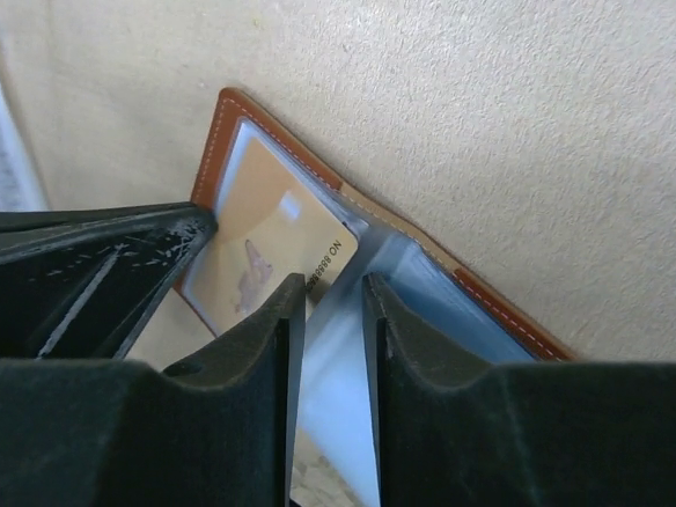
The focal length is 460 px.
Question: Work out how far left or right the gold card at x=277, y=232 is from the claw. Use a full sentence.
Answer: In the left-right direction, the gold card at x=277, y=232 is displaced from the claw by 2.0 centimetres left.

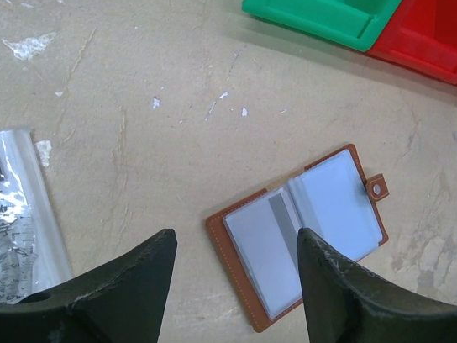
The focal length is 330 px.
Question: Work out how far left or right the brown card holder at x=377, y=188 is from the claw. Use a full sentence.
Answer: In the left-right direction, the brown card holder at x=377, y=188 is displaced from the claw by 12.3 centimetres right.

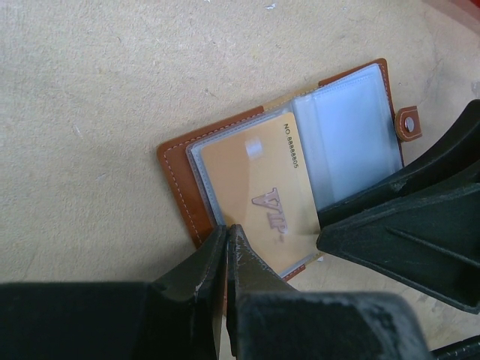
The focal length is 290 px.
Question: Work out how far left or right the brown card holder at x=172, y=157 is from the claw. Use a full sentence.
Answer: In the left-right direction, the brown card holder at x=172, y=157 is displaced from the claw by 2.5 centimetres left.

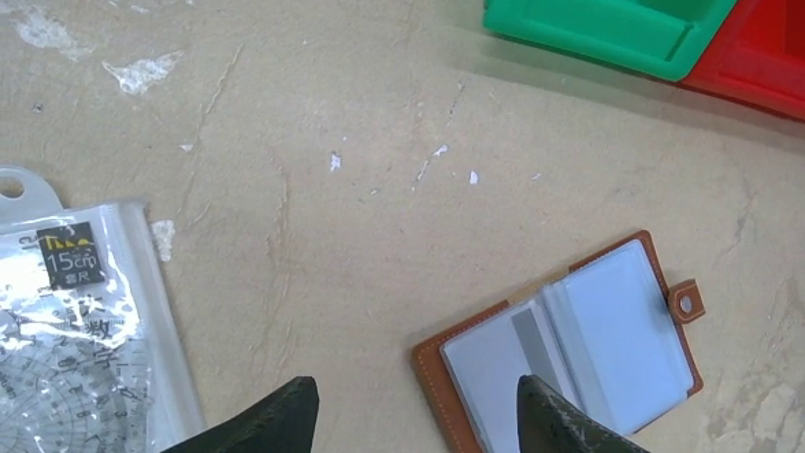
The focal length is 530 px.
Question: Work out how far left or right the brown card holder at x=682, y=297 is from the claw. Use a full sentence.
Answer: In the left-right direction, the brown card holder at x=682, y=297 is displaced from the claw by 14.2 centimetres right.

